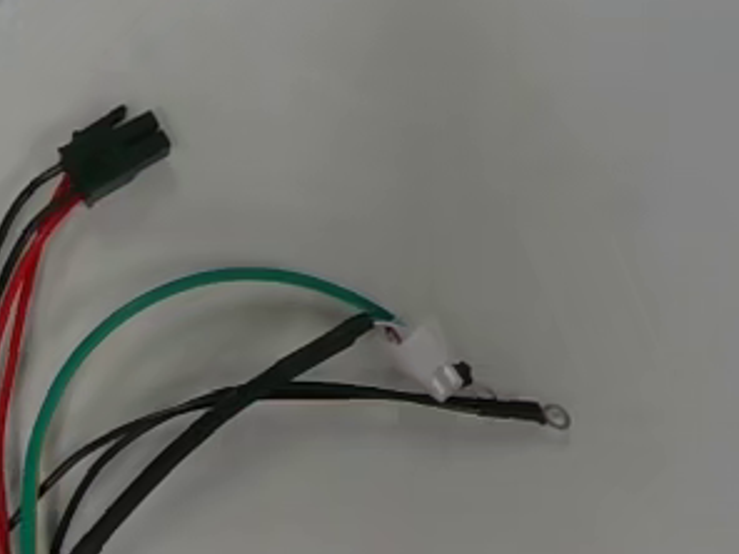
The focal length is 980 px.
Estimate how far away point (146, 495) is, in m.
0.233
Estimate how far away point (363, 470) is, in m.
0.244
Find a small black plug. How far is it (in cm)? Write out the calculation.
Pixel: (111, 150)
Edge pixels: (68, 178), (157, 123)
Size in pixels = sqrt((157 - 68)^2 + (178 - 123)^2) = 105 px
Physical size ≈ 2.5 cm
Depth = focal length * physical size / size in pixels = 980 * 2.5 / 105 = 23.3 cm
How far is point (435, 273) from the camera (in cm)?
24.9
